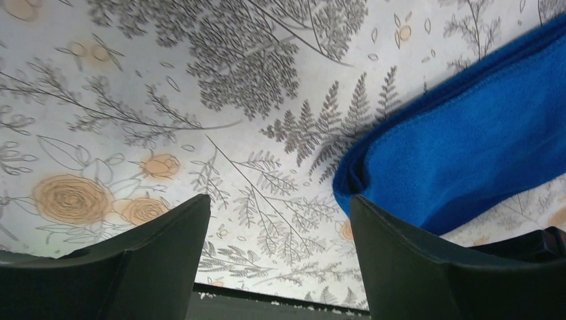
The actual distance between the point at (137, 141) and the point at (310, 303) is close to 25.4 centimetres.
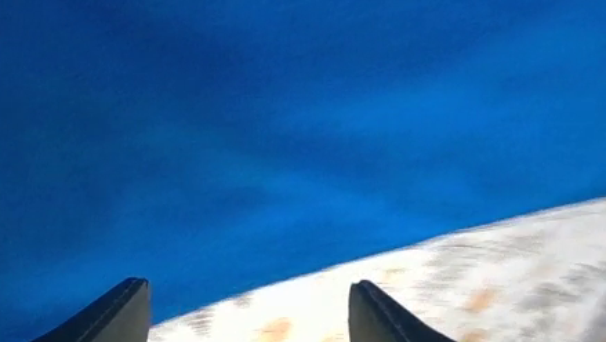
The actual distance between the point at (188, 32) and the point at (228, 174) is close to 4.9 centimetres.
